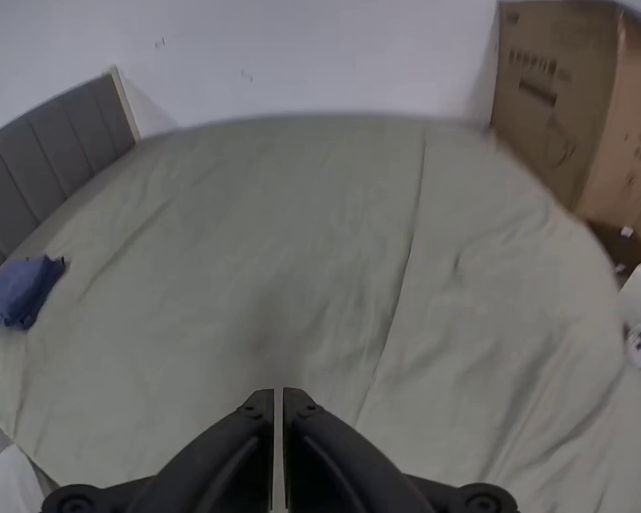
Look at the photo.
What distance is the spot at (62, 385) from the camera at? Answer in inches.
Estimated at 9.7 inches.
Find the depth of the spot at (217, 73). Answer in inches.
Approximately 35.9 inches.
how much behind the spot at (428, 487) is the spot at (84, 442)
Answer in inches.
About 5.7 inches further away.
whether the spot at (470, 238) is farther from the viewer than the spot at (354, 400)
yes
